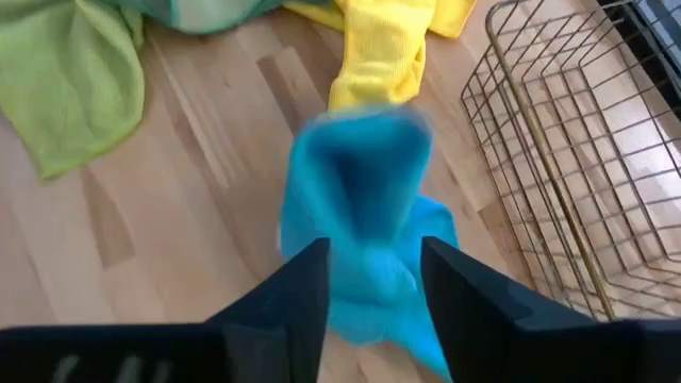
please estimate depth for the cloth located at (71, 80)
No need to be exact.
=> The camera is 331 mm from the cloth located at (71, 80).
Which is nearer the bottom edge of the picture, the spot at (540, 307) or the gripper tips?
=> The spot at (540, 307) is closer to the bottom edge than the gripper tips.
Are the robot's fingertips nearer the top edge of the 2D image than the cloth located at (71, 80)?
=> No.
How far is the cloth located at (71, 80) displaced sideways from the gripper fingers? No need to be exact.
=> Roughly 278 mm to the left for the cloth located at (71, 80).
